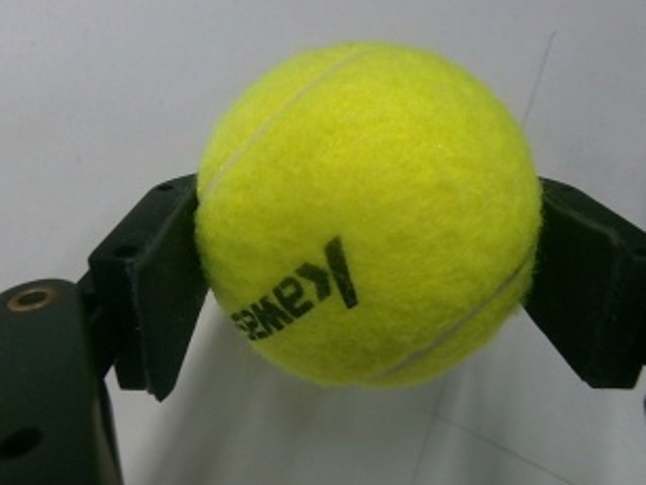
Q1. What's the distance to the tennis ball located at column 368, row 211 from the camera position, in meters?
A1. 0.074m

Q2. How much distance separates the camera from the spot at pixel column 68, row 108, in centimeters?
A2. 15.1cm

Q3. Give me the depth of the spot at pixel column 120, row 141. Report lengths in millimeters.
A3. 149mm

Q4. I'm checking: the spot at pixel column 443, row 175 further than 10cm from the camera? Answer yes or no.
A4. no

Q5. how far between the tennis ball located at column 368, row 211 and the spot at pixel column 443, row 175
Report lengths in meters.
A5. 0.014m

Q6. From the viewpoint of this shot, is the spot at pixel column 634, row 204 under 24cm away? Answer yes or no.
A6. yes

